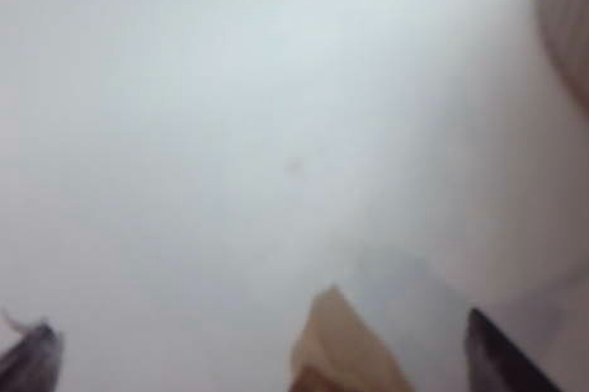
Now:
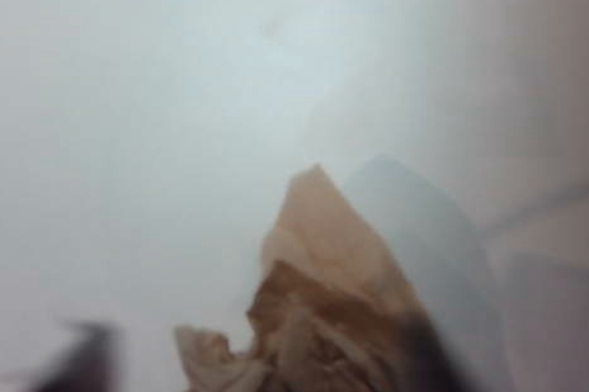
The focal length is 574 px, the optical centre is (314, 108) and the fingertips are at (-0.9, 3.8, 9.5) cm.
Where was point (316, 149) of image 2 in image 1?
[332, 269]
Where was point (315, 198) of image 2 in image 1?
[333, 313]
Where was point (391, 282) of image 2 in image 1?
[395, 384]
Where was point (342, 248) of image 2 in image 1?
[355, 354]
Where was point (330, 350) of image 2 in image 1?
out of view
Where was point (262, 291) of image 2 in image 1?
[293, 390]
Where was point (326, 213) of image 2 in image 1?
[342, 325]
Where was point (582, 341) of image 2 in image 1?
out of view
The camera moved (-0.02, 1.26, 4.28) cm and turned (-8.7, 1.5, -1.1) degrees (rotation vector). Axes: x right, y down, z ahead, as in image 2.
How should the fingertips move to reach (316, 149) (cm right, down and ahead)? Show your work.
Match in image 1: (332, 269)
Lens distortion: small
Without the rotation = (332, 269) rotated by (8.7, -1.5, 1.1) degrees = (314, 178)
Shift in y = 178 − 149 = 29 px
Pixels from centre = 178 − 108 = 70 px
Depth = (focal length × move down − pixels from centre × move ahead) ÷ shift = (574 × 1.26 − 70 × 4.28) ÷ 29 = (723.24 − 299.6) ÷ 29 = 423.64 ÷ 29 = 14.6 cm
Right of the camera = (x − centre x) × depth ÷ focal length = (316 − 314) × 14.6 ÷ 574 = 0.1 cm
Down from the camera = (y − centre y) × depth ÷ focal length = (149 − 108) × 14.6 ÷ 574 = 1.0 cm
Offset = (right, down, depth) − fingertips = (0.1, 1.0, 14.6) − (-0.9, 3.8, 9.5) = (1.0, -2.8, 5.1) cm
Between the fingers? no
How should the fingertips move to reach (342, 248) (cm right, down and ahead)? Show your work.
Match in image 1: (355, 354)
Lens distortion: small
Without the rotation = (355, 354) rotated by (8.7, -1.5, 1.1) degrees = (335, 257)
Shift in y = 257 − 248 = 9 px, too small to triangulate
Depth ≈ 11.9 cm
Right of the camera = (x − centre x) × depth ÷ focal length = (342 − 314) × 11.9 ÷ 574 = 0.6 cm
Down from the camera = (y − centre y) × depth ÷ focal length = (248 − 108) × 11.9 ÷ 574 = 2.9 cm
Offset = (right, down, depth) − fingertips = (0.6, 2.9, 11.9) − (-0.9, 3.8, 9.5) = (1.5, -0.9, 2.4) cm
Between the fingers? no
